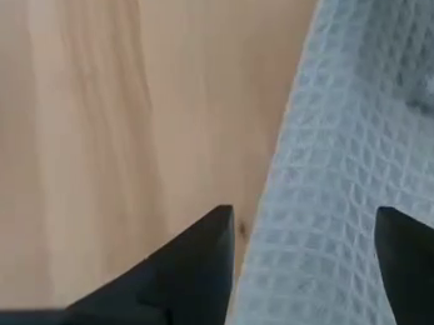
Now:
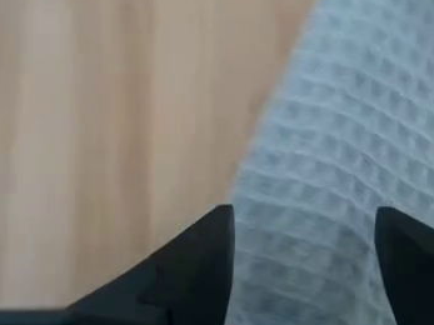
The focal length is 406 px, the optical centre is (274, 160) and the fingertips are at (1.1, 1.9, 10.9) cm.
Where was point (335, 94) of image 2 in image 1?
[323, 154]
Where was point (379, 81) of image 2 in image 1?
[356, 140]
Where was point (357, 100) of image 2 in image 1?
[340, 158]
